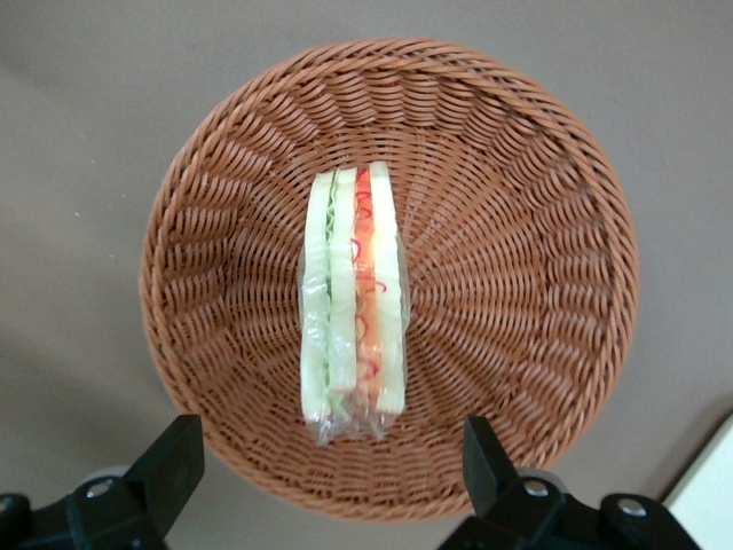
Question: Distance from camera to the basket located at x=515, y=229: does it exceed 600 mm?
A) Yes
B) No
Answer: B)

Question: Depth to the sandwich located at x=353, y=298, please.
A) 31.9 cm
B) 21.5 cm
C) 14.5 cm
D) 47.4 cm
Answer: B)

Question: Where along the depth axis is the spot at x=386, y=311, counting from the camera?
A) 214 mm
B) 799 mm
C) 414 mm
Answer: A)

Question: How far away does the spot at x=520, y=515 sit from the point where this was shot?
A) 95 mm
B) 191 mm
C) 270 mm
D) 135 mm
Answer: A)

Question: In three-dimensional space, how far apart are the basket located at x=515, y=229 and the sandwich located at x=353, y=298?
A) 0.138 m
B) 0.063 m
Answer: A)

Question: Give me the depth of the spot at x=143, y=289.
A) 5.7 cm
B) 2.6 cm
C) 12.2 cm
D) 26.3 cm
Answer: D)

